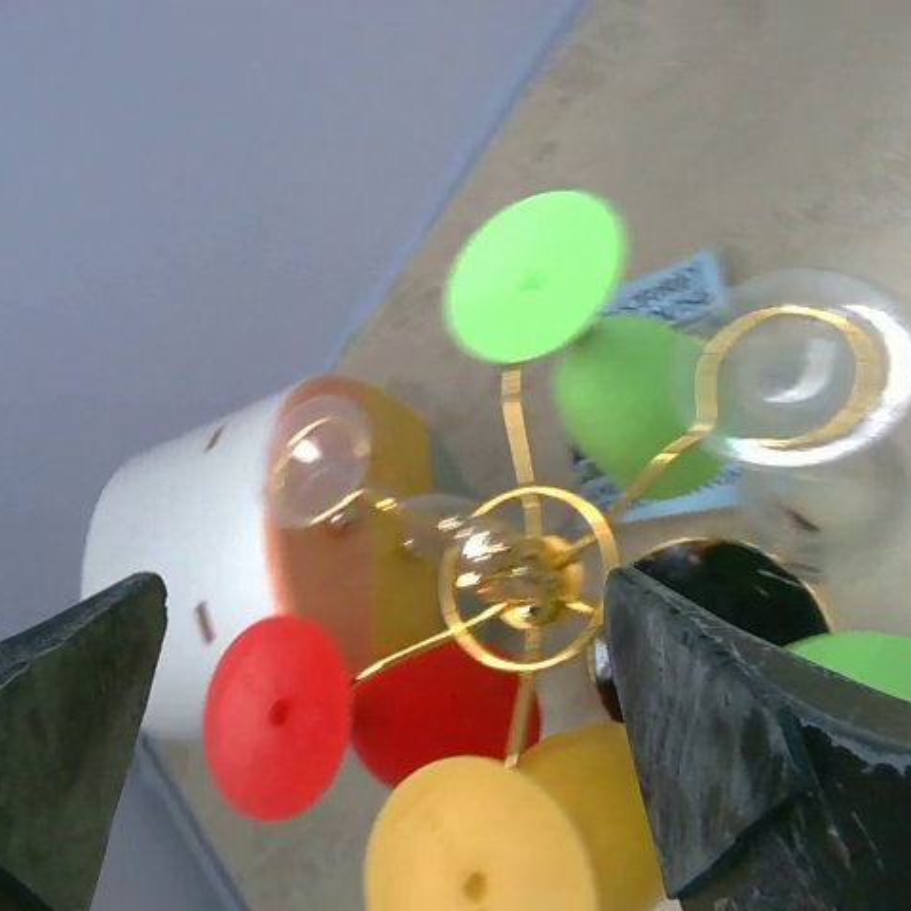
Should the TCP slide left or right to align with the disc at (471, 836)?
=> right
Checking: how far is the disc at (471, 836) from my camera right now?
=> ~226 mm
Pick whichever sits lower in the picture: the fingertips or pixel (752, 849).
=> pixel (752, 849)
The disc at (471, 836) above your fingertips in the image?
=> no
